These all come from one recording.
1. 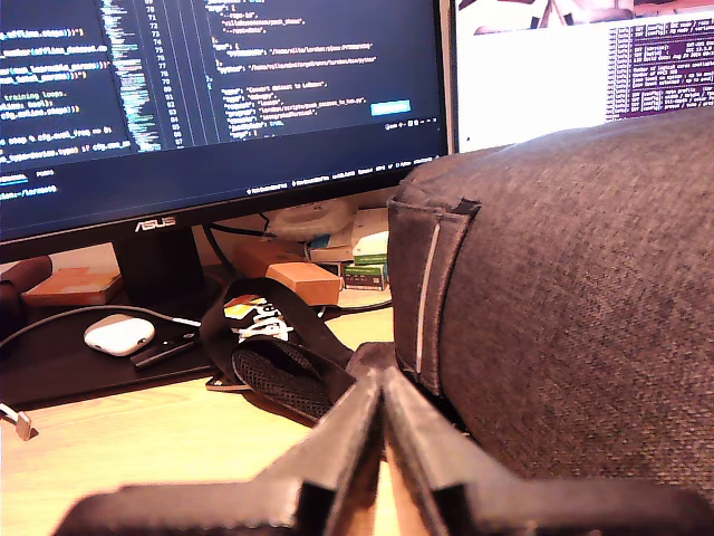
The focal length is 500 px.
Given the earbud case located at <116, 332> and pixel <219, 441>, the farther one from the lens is the earbud case located at <116, 332>.
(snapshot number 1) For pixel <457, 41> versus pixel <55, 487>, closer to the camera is pixel <55, 487>.
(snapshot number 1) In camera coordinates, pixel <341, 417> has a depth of 10 cm.
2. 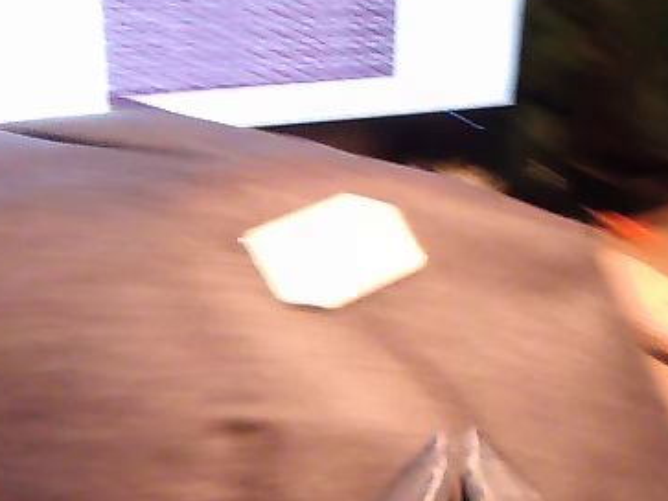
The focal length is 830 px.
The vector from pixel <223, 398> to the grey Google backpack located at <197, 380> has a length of 1 cm.
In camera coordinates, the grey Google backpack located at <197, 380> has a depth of 25 cm.
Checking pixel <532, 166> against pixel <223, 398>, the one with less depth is pixel <223, 398>.
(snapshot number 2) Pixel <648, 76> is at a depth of 85 cm.
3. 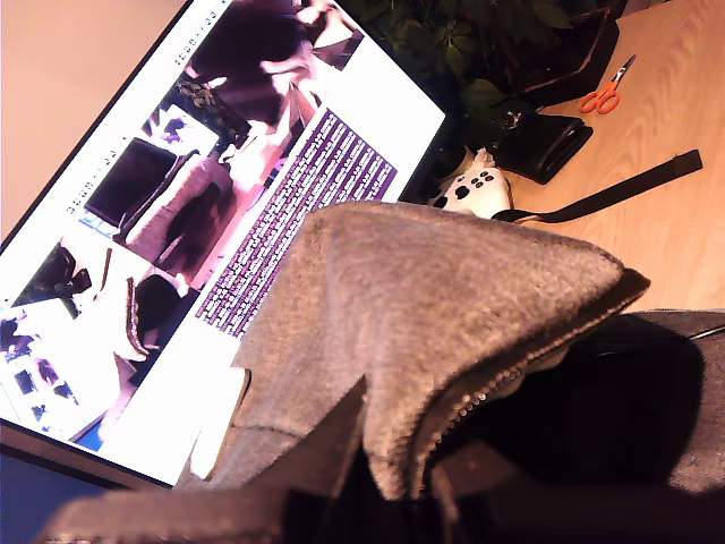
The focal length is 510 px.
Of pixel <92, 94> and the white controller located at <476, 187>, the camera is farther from the white controller located at <476, 187>.
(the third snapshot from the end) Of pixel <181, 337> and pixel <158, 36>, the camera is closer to pixel <158, 36>.
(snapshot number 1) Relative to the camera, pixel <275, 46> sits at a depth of 45 cm.
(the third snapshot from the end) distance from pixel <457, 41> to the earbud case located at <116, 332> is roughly 46 cm
